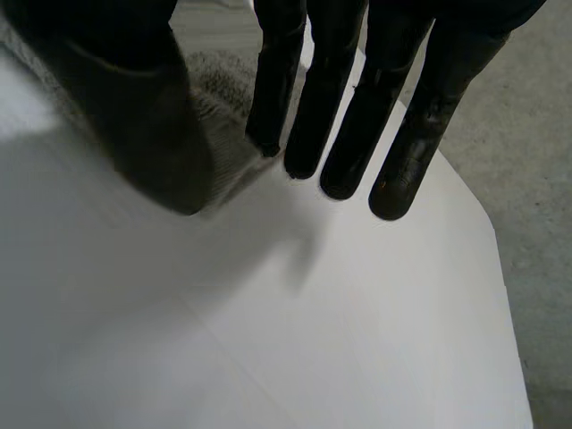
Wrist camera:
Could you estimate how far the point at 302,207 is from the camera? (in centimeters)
20.0 cm
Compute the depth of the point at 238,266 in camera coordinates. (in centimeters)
14.7 cm
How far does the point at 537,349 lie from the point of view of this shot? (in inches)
26.3 in
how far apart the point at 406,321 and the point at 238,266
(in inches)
5.1 in
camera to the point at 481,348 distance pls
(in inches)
11.4 in
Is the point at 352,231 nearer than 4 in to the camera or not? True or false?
false
